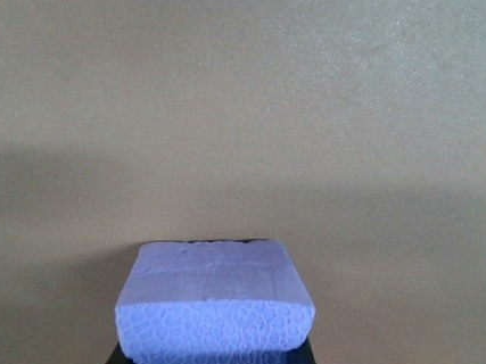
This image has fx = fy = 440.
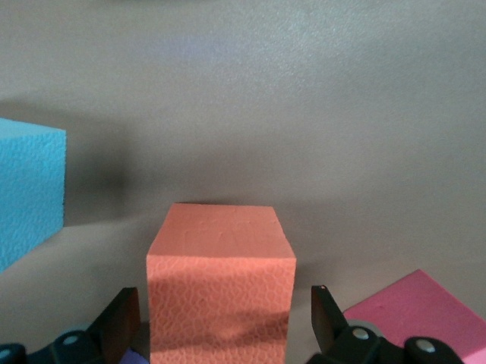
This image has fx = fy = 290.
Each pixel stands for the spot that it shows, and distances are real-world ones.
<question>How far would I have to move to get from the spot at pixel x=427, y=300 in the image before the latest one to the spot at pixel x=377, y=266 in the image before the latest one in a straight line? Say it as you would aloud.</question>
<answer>thirty-two millimetres</answer>
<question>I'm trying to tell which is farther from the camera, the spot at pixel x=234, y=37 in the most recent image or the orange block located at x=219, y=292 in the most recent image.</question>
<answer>the spot at pixel x=234, y=37 in the most recent image</answer>
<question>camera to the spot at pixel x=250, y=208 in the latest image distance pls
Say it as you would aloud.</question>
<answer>one hundred sixty-eight millimetres</answer>
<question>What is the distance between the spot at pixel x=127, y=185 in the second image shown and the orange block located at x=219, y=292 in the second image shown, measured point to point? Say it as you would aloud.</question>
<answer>eighty-seven millimetres</answer>
